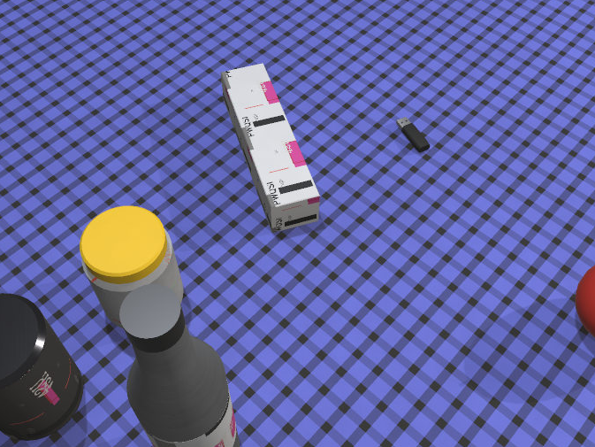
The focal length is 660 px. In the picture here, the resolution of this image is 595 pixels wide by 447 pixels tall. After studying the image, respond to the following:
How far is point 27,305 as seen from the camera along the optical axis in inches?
18.20

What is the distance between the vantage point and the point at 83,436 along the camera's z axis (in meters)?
0.520

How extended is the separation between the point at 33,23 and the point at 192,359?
60.0 centimetres

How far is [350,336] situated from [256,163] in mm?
184

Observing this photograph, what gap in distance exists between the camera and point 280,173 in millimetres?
620

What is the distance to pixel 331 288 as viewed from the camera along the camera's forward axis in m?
0.598

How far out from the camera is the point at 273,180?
2.018 feet

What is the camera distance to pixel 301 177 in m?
0.617

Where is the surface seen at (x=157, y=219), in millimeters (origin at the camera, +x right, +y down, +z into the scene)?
(-110, -3, 523)

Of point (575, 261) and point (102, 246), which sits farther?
point (575, 261)

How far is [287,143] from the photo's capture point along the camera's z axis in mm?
641

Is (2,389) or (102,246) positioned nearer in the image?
(2,389)

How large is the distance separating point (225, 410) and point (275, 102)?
1.151 feet

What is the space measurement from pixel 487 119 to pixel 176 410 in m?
0.489

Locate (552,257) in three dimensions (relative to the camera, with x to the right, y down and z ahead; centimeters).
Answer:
(23.6, 3.1, 62.0)

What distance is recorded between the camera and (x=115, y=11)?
81.5 centimetres

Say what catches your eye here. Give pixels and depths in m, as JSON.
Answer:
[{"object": "box", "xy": [270, 149], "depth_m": 0.636}, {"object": "jar", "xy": [127, 256], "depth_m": 0.503}, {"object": "can", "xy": [10, 366], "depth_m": 0.437}, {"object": "USB stick", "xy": [413, 134], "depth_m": 0.692}]

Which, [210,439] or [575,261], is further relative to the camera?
[575,261]
